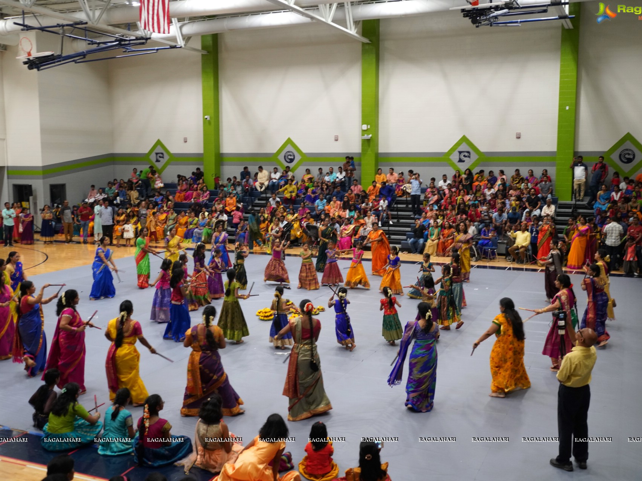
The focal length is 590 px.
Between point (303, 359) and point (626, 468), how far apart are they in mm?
3291

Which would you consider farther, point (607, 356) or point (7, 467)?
point (607, 356)

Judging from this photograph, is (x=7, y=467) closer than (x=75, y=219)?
Yes

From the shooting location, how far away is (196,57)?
25.0 m

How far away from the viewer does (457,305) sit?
10389 mm

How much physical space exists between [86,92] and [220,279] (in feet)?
56.4

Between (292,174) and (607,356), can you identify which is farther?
(292,174)

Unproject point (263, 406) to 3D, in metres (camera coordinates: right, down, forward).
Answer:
(-0.67, 1.94, 6.83)

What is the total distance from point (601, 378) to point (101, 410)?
20.6 ft

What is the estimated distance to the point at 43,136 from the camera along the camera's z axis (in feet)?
76.4

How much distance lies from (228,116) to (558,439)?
21.3 m

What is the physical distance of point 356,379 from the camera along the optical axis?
7.72 metres

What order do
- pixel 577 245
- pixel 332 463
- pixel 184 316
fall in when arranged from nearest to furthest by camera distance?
pixel 332 463 → pixel 184 316 → pixel 577 245

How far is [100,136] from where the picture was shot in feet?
87.0

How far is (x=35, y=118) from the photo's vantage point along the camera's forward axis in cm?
2308

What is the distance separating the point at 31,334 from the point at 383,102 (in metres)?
16.8

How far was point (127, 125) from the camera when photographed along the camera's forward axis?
2680 cm

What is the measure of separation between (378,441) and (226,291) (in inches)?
150

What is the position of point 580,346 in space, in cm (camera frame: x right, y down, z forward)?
(232, 95, 521)

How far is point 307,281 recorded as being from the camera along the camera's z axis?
42.9 feet

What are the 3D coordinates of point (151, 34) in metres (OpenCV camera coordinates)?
(-5.38, -6.53, 18.60)

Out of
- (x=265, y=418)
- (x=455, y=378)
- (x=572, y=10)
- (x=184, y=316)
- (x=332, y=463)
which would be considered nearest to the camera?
(x=332, y=463)

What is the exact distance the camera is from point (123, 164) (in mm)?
27191
